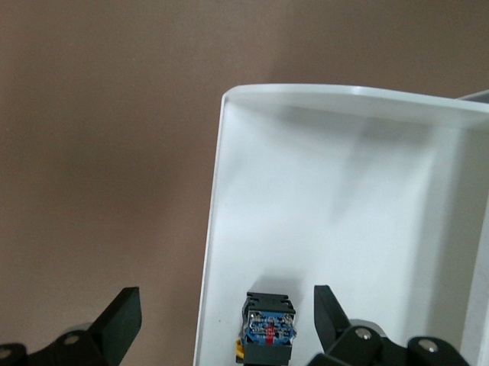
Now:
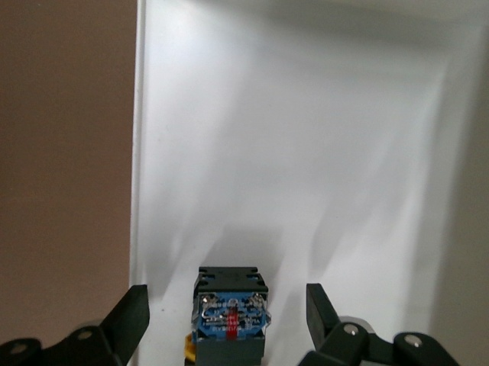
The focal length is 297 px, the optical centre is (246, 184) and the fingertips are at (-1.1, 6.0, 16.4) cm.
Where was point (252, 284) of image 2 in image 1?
[284, 308]
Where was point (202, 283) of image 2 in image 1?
[250, 304]
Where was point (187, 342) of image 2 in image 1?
[237, 345]
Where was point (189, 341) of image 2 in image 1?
[239, 344]
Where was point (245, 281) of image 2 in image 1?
[279, 305]
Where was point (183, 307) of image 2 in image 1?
[234, 320]
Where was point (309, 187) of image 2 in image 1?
[328, 241]
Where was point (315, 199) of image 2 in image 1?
[333, 249]
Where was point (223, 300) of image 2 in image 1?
[265, 317]
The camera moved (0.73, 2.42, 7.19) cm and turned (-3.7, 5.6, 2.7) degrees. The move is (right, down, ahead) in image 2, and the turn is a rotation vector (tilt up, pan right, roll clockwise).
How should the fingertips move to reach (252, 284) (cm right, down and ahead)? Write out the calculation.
In image 1: (284, 308)
Lens distortion: small
Without the rotation = (284, 308) rotated by (3.7, -5.6, -2.7) degrees = (259, 284)
Shift in x = 259 - 252 = 7 px, too small to triangulate
Estimated depth ≈ 14.8 cm
Right of the camera = (x - centre x) · depth / focal length = (252 - 246) · 14.8 / 297 = 0.3 cm
Down from the camera = (y - centre y) · depth / focal length = (284 - 184) · 14.8 / 297 = 5.0 cm
From the fingertips = (right, down, depth) - fingertips = (0.3, 5.0, 14.8) - (-1.1, 6.0, 16.4) = (1.4, -1.0, -1.6) cm
If I closed now, would that point be between the fingertips? maybe
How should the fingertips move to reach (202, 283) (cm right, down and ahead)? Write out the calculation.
In image 1: (250, 304)
Lens distortion: small
Without the rotation = (250, 304) rotated by (3.7, -5.6, -2.7) degrees = (226, 283)
Shift in x = 226 - 202 = 24 px
Pixels from centre = 226 - 246 = -20 px
Depth = (focal length · move right - pixels from centre · move ahead) / shift = (297 · 0.73 - (-20) · 7.19) / 24 = (216.81 - (-143.8)) / 24 = 360.61 / 24 = 15.0 cm
Right of the camera = (x - centre x) · depth / focal length = (202 - 246) · 15.0 / 297 = -2.2 cm
Down from the camera = (y - centre y) · depth / focal length = (283 - 184) · 15.0 / 297 = 5.0 cm
From the fingertips = (right, down, depth) - fingertips = (-2.2, 5.0, 15.0) - (-1.1, 6.0, 16.4) = (-1.1, -1.0, -1.4) cm
If I closed now, would that point be between the fingertips? maybe
